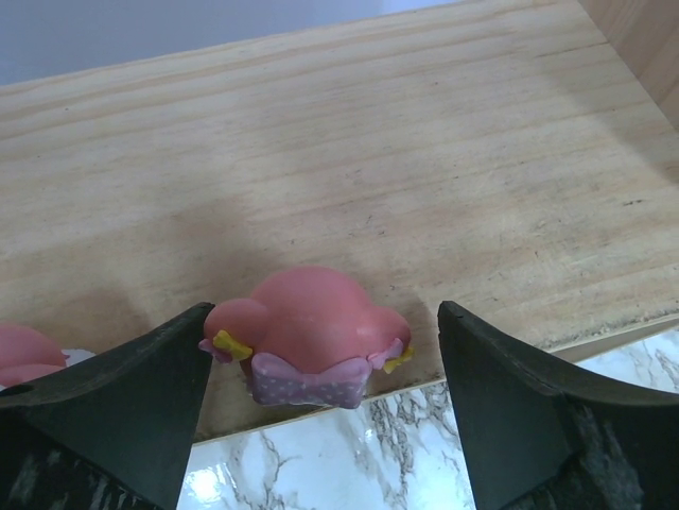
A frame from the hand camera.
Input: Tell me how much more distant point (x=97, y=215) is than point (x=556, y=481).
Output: My estimate is 117 mm.
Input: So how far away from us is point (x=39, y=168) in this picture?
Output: I'd say 197 mm.
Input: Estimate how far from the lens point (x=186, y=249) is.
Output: About 178 mm from the camera.
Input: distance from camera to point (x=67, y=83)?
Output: Close to 220 mm.
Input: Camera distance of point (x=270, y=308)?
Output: Roughly 112 mm from the viewpoint.
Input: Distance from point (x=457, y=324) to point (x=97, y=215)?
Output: That's roughly 162 mm.
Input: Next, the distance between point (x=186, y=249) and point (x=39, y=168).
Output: 89 mm
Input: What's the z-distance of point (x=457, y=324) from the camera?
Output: The depth is 124 mm.
